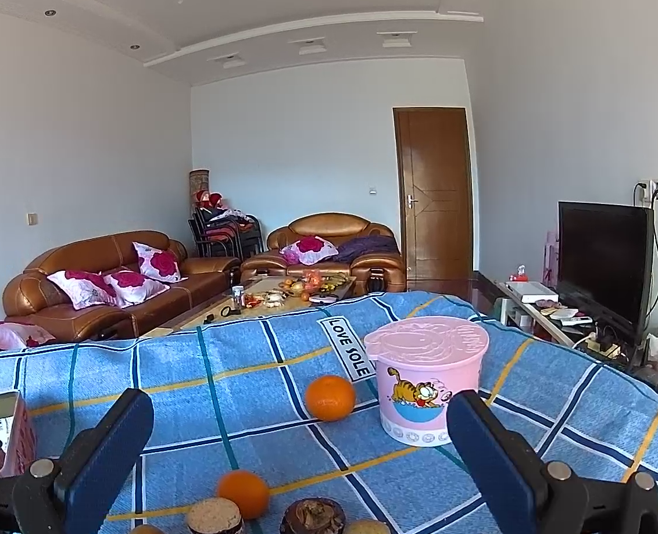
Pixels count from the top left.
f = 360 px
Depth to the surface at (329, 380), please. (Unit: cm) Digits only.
32

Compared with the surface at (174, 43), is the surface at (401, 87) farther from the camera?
yes

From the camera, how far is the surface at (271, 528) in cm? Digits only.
18

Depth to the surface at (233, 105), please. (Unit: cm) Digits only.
414

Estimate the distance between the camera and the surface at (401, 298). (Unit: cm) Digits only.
47

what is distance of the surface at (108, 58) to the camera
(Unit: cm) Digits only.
265

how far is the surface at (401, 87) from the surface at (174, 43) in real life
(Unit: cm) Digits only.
263

